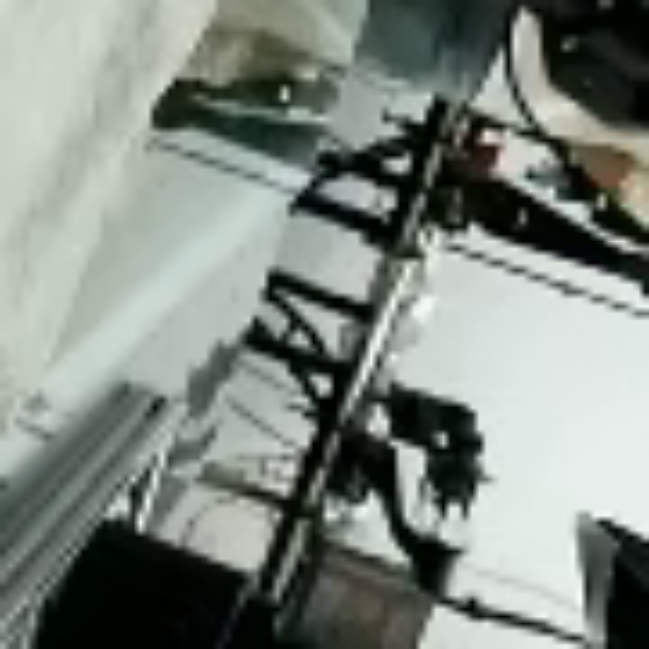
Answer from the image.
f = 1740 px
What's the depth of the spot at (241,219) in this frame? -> Roughly 95.8 cm
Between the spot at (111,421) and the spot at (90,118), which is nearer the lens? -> The spot at (90,118)
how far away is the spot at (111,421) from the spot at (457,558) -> Roughly 182.8 cm
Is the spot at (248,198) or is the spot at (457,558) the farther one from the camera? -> The spot at (457,558)
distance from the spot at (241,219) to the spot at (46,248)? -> Roughly 45.2 cm
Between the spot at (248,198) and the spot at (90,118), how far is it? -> Roughly 45.0 cm
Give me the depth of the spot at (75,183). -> Roughly 51.8 cm
